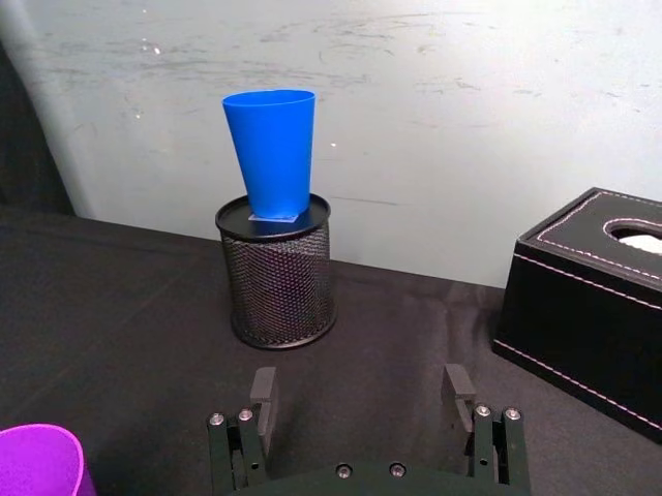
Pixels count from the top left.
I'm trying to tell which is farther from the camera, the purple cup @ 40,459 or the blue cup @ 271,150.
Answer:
Probably the blue cup.
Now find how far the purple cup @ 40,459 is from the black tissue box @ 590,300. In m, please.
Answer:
Looks like 0.282 metres.
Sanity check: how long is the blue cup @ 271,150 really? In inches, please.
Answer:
Around 3.8 inches, longest side.
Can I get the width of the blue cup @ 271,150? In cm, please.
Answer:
Best guess: 5.1 centimetres.
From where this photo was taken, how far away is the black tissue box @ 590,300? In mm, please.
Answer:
About 231 millimetres.
